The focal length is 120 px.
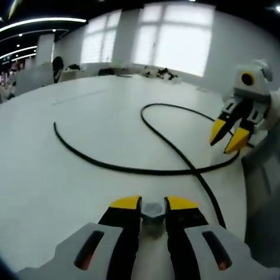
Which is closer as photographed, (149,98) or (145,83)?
(149,98)

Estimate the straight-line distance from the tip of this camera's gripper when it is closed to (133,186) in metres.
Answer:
0.039

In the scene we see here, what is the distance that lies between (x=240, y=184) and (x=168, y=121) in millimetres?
234

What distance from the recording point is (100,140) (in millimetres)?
215

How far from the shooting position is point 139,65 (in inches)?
88.80

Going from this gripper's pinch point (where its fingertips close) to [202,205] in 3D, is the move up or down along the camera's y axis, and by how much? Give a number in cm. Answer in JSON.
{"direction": "down", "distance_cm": 2.1}

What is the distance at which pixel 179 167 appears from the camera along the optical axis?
0.589 ft

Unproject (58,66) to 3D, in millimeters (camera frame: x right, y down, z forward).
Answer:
(-1450, -1254, 1498)

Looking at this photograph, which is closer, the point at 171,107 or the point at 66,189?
the point at 66,189

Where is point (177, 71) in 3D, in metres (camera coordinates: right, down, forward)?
(0.659, -1.261, 1.939)

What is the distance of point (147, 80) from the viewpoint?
1075mm

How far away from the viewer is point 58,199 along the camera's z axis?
109 mm

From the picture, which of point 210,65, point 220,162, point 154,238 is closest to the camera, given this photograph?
point 154,238

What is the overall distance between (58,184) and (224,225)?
0.208 metres

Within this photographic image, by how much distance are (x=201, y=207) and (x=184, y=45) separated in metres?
2.426

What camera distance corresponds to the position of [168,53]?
1.850 metres

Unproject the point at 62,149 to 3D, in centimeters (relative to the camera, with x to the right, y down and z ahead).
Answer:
(-13.1, 1.6, 18.0)

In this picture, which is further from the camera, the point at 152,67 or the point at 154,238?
the point at 152,67

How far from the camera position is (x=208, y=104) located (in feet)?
2.128

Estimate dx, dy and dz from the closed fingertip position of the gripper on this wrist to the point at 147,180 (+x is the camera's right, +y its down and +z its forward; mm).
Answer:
(-6, -7, 41)

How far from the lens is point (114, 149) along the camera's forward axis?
0.201 m

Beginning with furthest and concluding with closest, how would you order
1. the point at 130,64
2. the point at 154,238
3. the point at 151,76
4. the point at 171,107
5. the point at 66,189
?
1. the point at 130,64
2. the point at 151,76
3. the point at 171,107
4. the point at 66,189
5. the point at 154,238

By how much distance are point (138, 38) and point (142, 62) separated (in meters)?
0.612

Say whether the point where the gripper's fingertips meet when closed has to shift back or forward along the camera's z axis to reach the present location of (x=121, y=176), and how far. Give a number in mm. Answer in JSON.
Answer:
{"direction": "forward", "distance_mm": 41}

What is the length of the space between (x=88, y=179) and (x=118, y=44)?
10.182 feet

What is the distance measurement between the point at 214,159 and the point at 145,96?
0.412 metres

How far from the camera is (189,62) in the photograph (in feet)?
5.741
